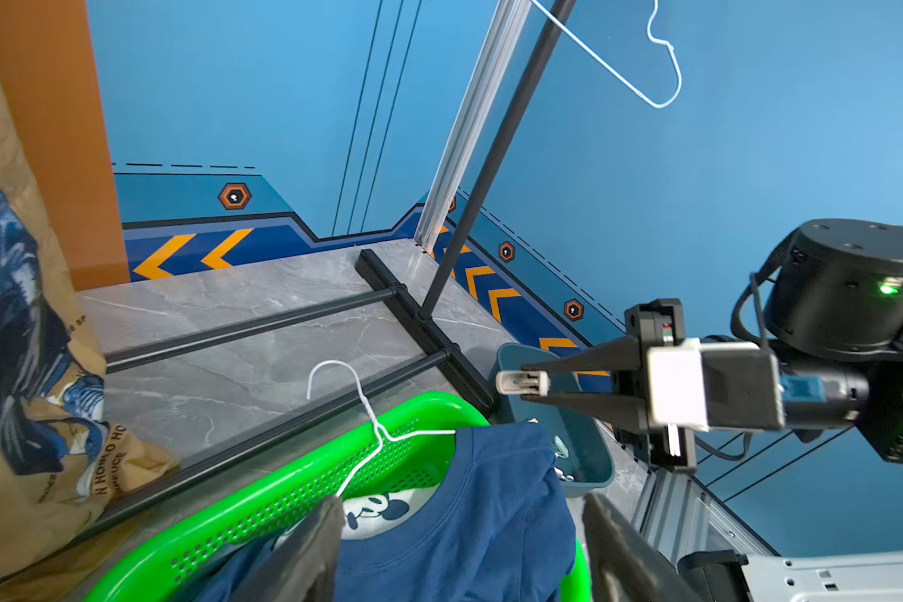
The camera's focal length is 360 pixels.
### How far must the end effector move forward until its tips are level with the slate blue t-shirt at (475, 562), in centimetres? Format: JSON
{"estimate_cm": 13}

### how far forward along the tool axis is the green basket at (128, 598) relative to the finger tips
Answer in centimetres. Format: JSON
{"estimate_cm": 7}

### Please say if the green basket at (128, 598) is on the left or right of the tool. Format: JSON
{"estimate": "left"}

